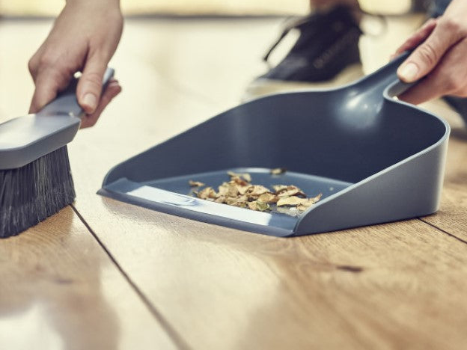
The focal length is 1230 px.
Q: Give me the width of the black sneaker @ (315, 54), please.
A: 9.6 centimetres
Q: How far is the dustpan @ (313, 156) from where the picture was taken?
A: 116.3 centimetres
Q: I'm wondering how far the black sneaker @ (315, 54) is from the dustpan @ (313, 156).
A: 44.0 centimetres
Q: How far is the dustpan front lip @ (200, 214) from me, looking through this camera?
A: 100.8 centimetres
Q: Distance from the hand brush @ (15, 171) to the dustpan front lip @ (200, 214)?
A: 15.5 centimetres
